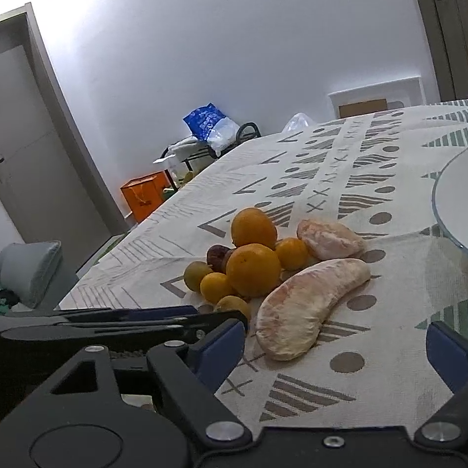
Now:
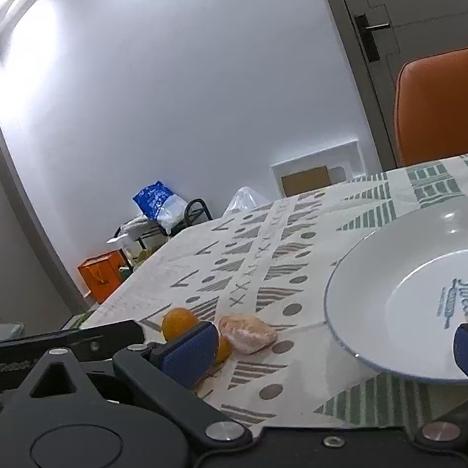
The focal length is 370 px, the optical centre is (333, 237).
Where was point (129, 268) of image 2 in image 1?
[174, 189]
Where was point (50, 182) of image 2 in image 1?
[96, 104]
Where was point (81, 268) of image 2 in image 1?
[123, 188]
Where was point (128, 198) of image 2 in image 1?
[178, 119]
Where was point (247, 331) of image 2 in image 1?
[334, 235]
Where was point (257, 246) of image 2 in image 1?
[333, 157]
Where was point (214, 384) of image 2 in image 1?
[292, 291]
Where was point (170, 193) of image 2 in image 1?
[221, 115]
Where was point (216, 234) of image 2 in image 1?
[284, 145]
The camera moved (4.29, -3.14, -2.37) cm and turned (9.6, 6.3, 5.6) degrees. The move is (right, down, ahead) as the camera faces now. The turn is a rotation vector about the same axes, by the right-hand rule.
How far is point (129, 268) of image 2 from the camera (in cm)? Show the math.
Same point in image 1: (174, 189)
Lens distortion: too large to triangulate
Depth by eye ≈ 206.9 cm
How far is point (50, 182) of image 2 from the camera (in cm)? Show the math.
Same point in image 1: (96, 104)
Lens distortion: too large to triangulate
Depth by eye ≈ 208.9 cm
